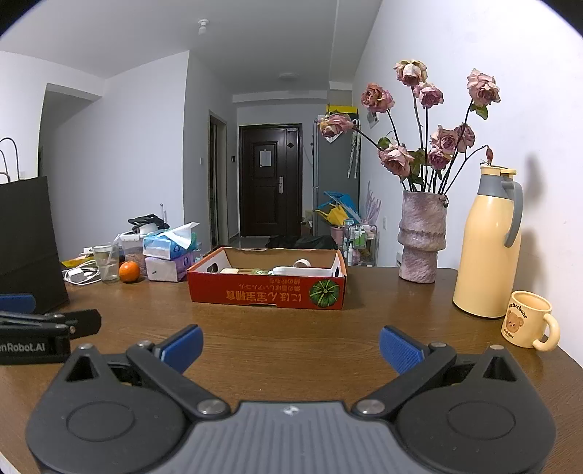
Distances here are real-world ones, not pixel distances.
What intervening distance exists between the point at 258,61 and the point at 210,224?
95.63 inches

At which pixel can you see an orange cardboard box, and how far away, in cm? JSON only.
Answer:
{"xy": [266, 294], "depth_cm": 52.9}

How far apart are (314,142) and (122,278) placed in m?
2.831

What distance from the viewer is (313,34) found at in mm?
2164

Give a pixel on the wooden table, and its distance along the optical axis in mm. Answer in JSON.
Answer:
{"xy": [292, 335], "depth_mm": 435}

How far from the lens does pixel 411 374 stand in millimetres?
70

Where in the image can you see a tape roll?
(302, 263)

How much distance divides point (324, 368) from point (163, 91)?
130.71 inches

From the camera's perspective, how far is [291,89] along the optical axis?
396.9cm

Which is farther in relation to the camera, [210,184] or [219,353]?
[210,184]

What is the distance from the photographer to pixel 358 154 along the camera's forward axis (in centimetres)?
293.7

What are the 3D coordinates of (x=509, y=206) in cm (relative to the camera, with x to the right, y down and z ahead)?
(42.4, -11.2, 39.7)

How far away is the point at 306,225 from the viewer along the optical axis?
4.634 meters

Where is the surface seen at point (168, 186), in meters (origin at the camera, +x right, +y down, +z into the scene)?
(-1.373, -0.854, 2.709)

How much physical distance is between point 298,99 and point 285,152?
1.025m

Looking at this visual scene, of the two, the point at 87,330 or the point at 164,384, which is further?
the point at 87,330

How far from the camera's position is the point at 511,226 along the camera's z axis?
37.4cm

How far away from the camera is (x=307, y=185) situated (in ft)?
15.552

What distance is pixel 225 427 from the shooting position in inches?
1.90

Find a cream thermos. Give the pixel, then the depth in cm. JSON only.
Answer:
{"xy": [486, 248], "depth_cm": 43.5}

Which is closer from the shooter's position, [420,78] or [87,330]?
[87,330]

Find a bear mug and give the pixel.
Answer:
[528,319]
